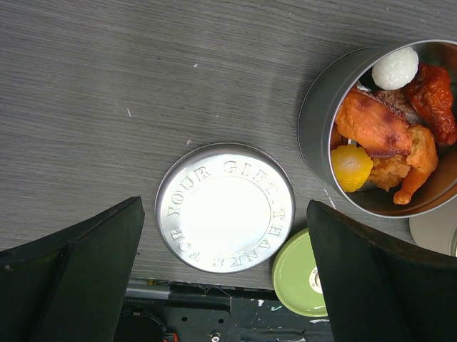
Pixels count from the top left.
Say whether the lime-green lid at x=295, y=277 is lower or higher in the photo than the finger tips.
lower

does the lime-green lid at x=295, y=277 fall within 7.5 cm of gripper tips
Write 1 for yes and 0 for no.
0

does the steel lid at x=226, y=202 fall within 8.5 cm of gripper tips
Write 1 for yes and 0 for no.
0

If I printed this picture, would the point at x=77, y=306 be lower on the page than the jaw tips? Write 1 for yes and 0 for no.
1

